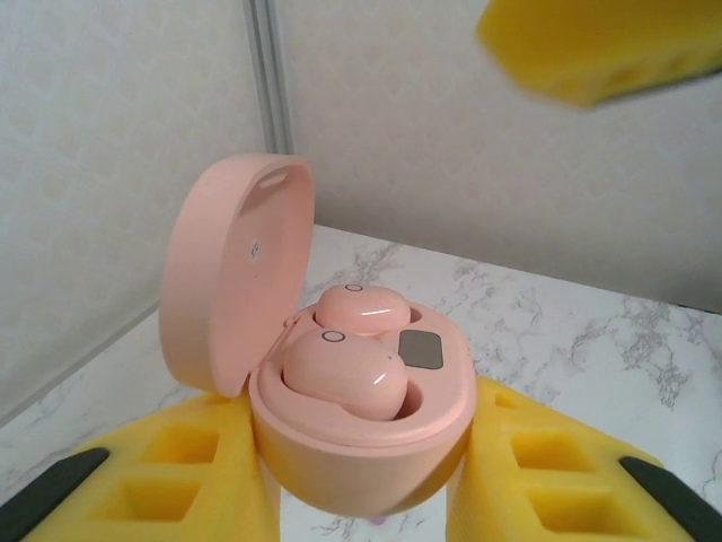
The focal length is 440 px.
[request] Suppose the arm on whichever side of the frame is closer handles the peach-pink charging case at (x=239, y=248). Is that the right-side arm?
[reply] no
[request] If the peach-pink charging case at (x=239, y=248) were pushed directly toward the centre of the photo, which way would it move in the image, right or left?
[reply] right
